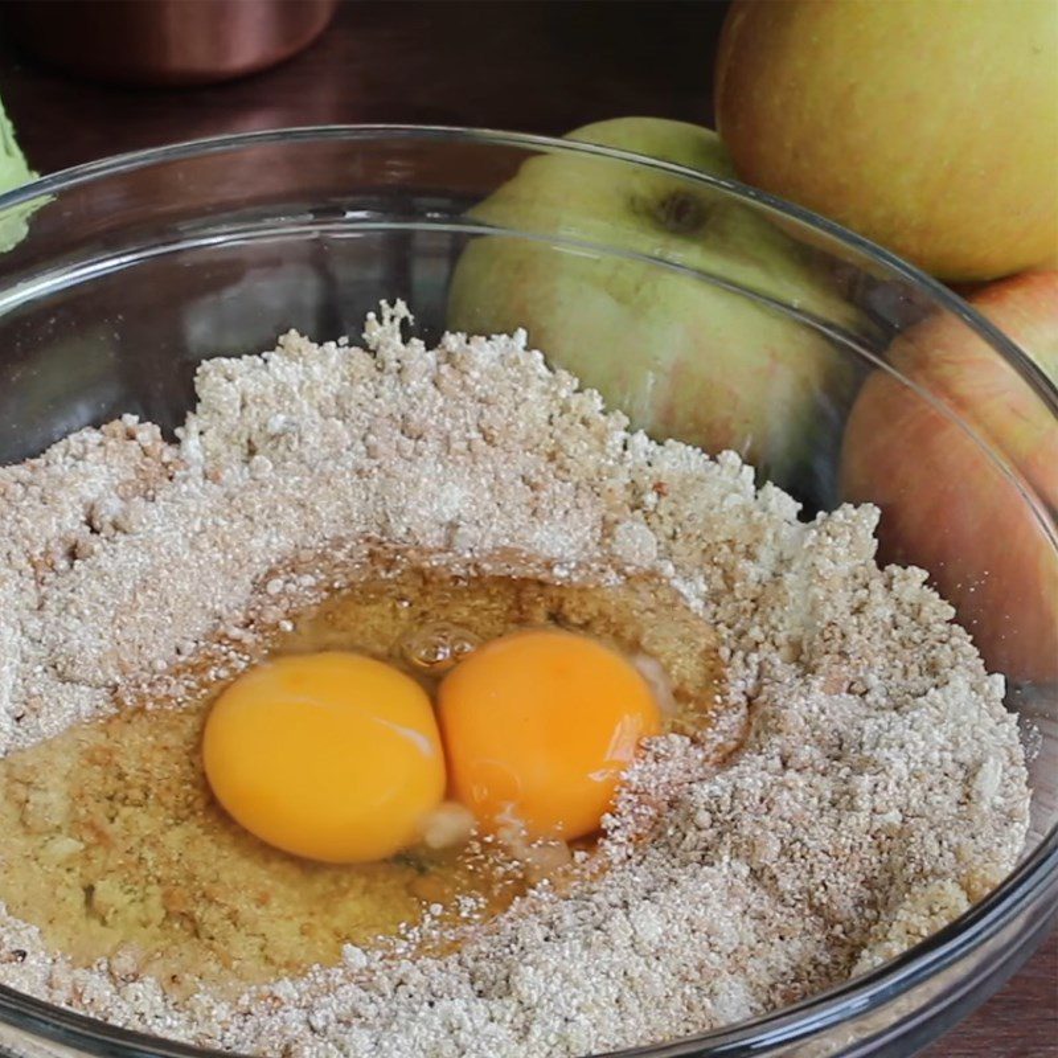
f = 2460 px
What is the direct line distance between the egg yolk located at (x=327, y=757) and the spot at (x=86, y=315)?
A: 0.05m B: 0.21m C: 0.10m
Answer:
C
Tell me the distance from the camera to the egg yolk located at (x=327, y=757).
A: 0.10m B: 0.40m C: 0.20m D: 0.05m
Answer:
B
Can you tell if the spot at (x=48, y=46) is closer to the camera than the spot at (x=545, y=462)?
A: Yes B: No
Answer:
B
Give the depth of the green apple located at (x=667, y=296) relative to the camera.
A: 0.45m B: 0.64m
Answer:
A
